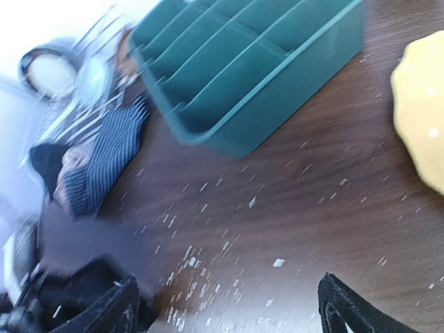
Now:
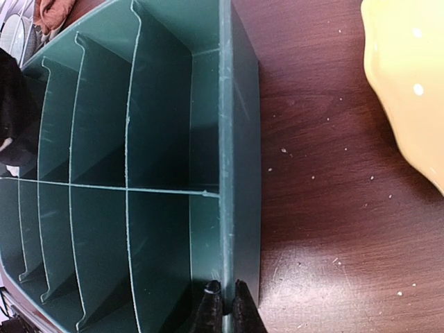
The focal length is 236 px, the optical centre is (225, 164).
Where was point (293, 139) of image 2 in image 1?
[349, 173]
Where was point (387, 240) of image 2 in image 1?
[417, 241]
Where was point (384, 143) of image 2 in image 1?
[411, 172]
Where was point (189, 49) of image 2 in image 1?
hidden
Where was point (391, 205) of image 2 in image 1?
[418, 215]
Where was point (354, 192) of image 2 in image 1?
[392, 208]
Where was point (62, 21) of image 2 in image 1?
hidden
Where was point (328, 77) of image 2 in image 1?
[371, 129]
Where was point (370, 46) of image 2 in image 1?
[398, 106]
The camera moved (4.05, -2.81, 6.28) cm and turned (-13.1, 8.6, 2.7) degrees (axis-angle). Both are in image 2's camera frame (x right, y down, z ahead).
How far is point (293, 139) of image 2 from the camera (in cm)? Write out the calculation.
In image 1: (349, 173)
Lens distortion: too large to triangulate
Depth by eye ≈ 15.2 cm
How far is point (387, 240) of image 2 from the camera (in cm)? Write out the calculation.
In image 1: (417, 241)
Lens distortion: too large to triangulate
Depth by eye ≈ 12.4 cm
